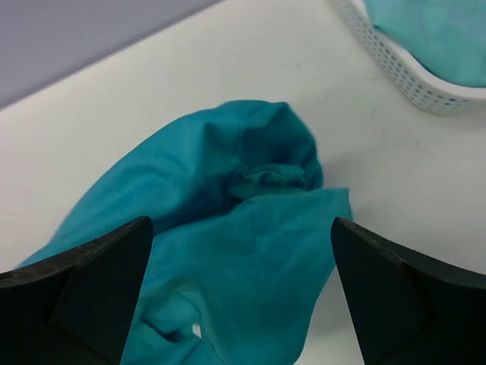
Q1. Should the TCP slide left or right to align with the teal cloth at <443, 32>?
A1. right

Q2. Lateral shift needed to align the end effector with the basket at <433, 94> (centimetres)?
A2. right 21.0

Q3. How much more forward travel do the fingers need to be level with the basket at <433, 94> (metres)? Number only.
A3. 0.196

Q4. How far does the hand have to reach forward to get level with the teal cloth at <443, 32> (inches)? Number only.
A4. 9.1

